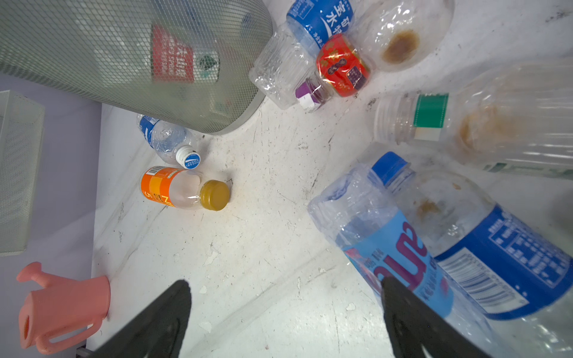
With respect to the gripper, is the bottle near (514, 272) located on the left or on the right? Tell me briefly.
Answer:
Right for the bottle near (514, 272).
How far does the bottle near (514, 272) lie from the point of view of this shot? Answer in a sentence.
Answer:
Its depth is about 10.9 centimeters.
